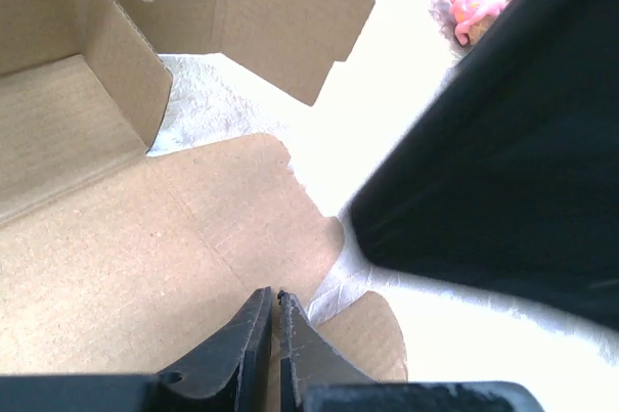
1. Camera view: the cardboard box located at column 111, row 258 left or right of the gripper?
left
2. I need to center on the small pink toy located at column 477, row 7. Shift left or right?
right
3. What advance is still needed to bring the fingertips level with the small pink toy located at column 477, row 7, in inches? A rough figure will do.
7 inches
